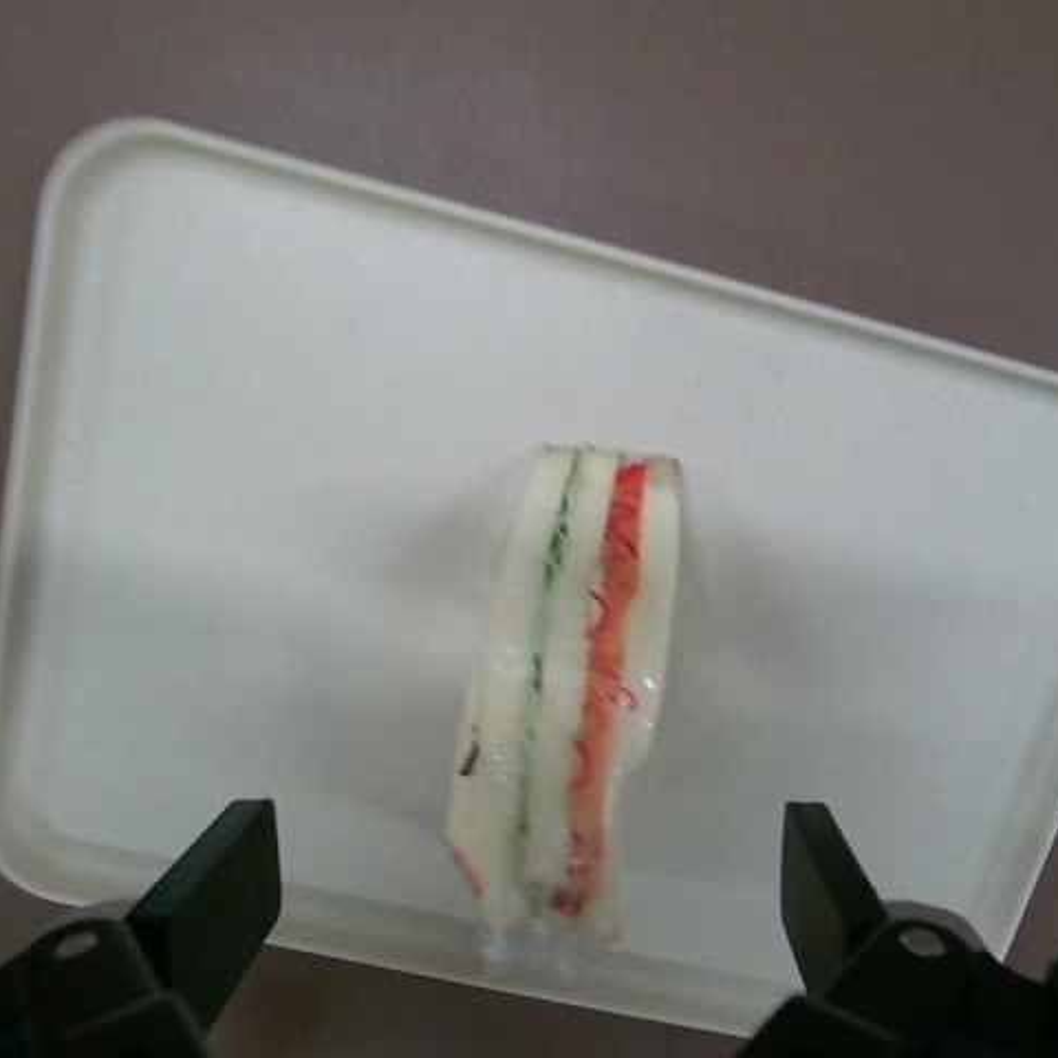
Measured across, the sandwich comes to 5.5 cm.
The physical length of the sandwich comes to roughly 15.0 cm.
